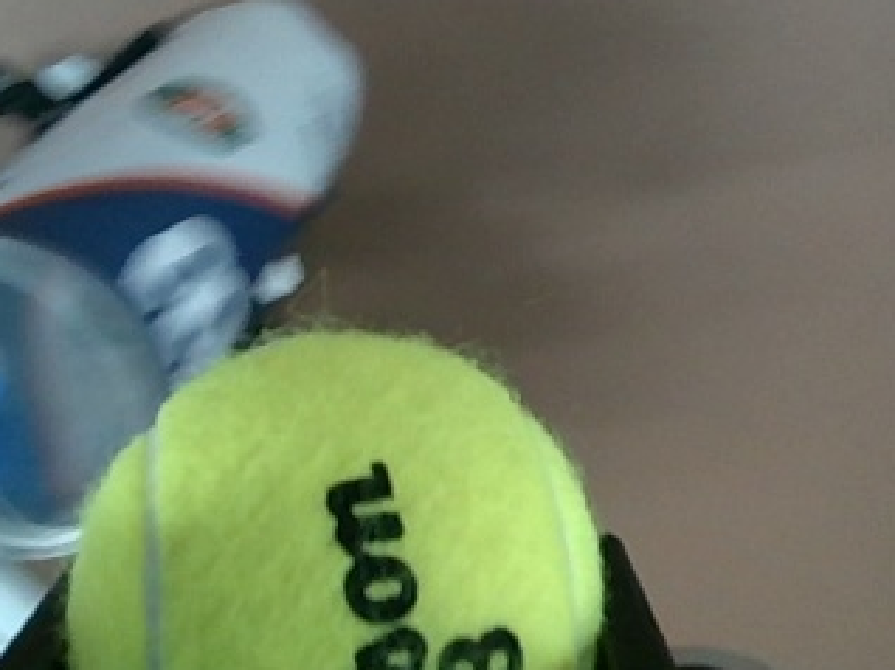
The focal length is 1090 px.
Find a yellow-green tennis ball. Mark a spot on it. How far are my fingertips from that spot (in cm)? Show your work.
Where the fingertips would meet: pixel (351, 578), depth: about 16.4 cm
Yellow-green tennis ball: pixel (339, 586), depth: about 11.9 cm
Forward = object depth - fingertip depth = 11.9 - 16.4 = -4.5 cm
Right of the fingertips: about 0.2 cm
Down from the fingertips: about -1.5 cm
Total distance = sqrt(forward^2 + right^2 + down^2) = sqrt((-4.5)^2 + 0.2^2 + (-1.5)^2) = 4.7 cm
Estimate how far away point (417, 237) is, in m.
0.42
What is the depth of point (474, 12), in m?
0.38
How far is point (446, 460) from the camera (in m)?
0.13
